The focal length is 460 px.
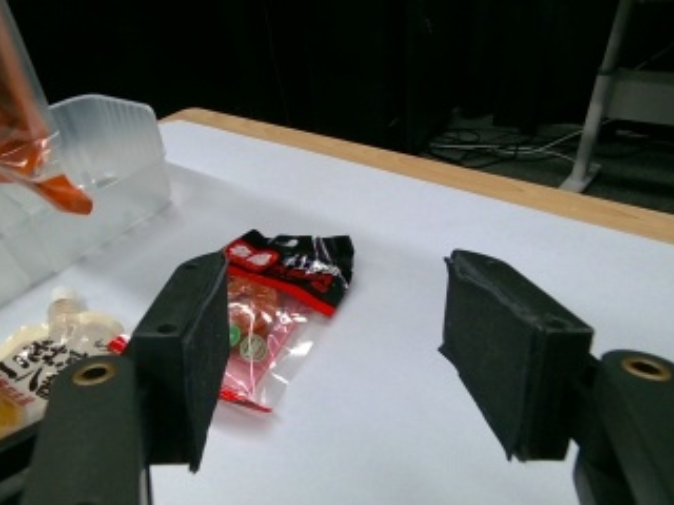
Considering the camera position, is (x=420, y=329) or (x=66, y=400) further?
(x=420, y=329)

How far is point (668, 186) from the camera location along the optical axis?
163.5cm

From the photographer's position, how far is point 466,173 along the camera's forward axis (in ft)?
1.576

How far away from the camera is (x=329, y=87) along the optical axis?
169.0 centimetres

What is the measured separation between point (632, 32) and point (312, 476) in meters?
1.781

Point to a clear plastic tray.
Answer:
[9,226]

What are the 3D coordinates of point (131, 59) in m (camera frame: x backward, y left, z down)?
(-1.271, 0.594, -0.557)

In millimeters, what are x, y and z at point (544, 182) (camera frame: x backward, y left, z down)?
(-1755, -760, -261)

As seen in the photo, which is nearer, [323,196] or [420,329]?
[420,329]

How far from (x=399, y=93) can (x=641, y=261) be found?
4.880 feet

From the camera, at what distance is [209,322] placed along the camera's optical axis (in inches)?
3.23

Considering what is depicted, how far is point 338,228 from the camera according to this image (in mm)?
391

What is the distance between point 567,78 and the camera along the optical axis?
1.915m

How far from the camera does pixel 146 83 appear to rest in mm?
1334

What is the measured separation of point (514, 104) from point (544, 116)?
0.436 feet

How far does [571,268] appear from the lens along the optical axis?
0.330 m

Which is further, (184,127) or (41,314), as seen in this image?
(184,127)

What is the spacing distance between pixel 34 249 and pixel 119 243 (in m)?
0.070
